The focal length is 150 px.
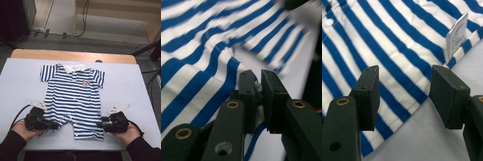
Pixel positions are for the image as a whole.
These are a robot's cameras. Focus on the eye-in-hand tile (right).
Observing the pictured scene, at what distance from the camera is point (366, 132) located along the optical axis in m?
0.110

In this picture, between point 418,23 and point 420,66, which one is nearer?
point 420,66

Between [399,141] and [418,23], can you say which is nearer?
[399,141]

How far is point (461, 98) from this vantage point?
7.3cm

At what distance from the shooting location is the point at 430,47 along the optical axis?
0.126 m

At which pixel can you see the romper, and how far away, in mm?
(387,40), 136 mm

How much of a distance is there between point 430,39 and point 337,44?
0.091 m

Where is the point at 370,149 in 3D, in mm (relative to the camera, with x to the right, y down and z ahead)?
(-24, 51, 106)

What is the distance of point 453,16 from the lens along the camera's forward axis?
133 mm

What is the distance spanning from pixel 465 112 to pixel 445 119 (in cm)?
1.2

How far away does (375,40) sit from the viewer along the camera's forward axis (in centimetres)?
13.8

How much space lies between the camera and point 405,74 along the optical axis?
0.391 feet

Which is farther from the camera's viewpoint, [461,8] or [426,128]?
[461,8]

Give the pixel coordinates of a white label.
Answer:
[457,31]

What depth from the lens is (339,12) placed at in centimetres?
15.7

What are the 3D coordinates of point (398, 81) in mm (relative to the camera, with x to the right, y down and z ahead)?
(-4, 1, 119)

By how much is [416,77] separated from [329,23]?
0.118m

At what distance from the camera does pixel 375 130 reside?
0.363 ft

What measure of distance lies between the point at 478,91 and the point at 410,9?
0.098 metres
